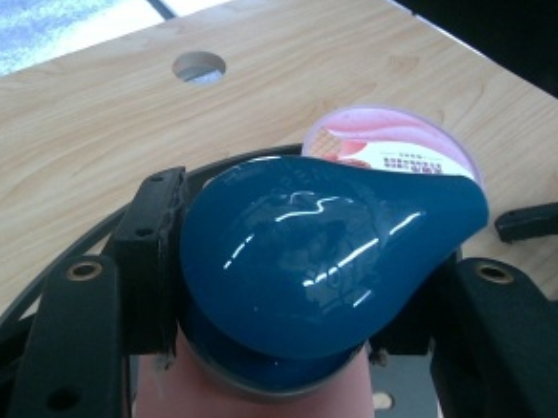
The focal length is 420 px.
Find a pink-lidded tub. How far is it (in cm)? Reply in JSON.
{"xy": [394, 147], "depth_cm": 22.9}
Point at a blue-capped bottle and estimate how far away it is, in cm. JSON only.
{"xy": [316, 254], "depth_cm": 7.1}
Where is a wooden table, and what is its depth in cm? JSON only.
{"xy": [10, 161], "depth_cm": 30.8}
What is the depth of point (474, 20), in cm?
114.2
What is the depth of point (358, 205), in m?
0.076
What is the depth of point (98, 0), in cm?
158.3
